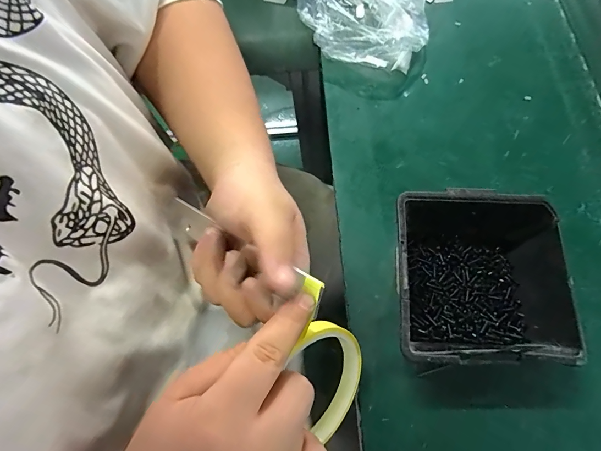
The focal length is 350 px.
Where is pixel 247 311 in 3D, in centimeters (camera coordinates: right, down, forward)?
(-3.2, 5.4, 22.3)

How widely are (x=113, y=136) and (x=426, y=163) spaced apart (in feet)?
0.857

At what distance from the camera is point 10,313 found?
0.575ft

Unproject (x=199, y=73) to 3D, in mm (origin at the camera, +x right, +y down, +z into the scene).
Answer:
(-75, -115, 273)

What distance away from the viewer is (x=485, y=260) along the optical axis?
0.283 m

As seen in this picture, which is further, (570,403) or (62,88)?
(570,403)

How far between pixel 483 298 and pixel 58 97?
1.034 feet

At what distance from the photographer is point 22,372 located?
17.7cm

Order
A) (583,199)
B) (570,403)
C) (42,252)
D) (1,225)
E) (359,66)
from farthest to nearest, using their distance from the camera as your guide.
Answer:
(359,66) > (583,199) > (570,403) > (42,252) > (1,225)

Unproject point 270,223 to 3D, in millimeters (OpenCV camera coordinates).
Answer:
(-16, -1, 203)

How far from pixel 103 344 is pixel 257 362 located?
106mm

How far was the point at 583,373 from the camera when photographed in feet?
0.840

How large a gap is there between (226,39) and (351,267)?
0.727 ft

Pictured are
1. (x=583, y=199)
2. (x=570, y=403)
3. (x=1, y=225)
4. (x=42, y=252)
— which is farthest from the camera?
(x=583, y=199)

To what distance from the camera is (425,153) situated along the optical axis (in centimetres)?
33.5

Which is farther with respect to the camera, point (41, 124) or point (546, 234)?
point (546, 234)

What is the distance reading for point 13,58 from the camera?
182 millimetres

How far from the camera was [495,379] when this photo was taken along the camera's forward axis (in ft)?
0.860

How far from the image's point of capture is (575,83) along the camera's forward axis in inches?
13.85

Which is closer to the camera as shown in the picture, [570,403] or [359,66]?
[570,403]

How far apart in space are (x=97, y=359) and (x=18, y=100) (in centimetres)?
14.2

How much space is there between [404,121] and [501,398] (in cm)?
26.1

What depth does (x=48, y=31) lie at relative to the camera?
0.198m
